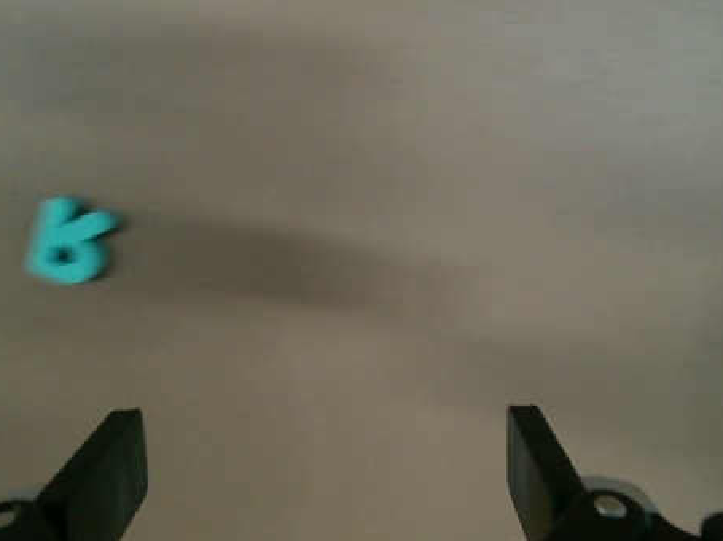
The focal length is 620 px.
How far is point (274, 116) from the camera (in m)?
0.244
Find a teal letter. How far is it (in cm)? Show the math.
Pixel: (66, 256)
Opposite edges: (61, 281), (80, 206)
Span in pixels = √((80 − 61)² + (281 − 206)²) = 77 px
Real span ≈ 3.2 cm
Distance from the camera = focal length × real span / span in pixels = 620 × 3.2 / 77 = 25.8 cm
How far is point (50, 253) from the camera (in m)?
0.251
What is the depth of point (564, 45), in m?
0.234
